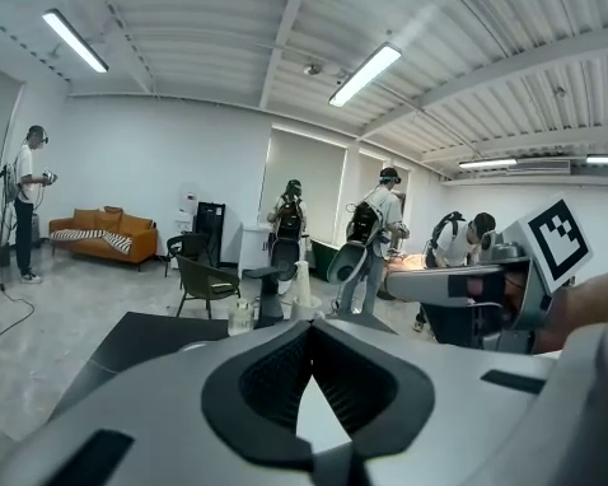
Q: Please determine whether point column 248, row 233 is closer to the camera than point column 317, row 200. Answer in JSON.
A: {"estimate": true}
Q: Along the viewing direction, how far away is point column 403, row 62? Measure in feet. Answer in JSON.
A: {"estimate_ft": 4.7}
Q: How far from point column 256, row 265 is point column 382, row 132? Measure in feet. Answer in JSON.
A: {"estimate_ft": 11.1}
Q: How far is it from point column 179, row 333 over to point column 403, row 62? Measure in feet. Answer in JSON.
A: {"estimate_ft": 9.1}
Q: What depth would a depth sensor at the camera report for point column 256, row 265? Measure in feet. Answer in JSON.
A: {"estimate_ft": 9.3}
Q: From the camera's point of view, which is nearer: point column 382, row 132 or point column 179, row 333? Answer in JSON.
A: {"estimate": "point column 179, row 333"}
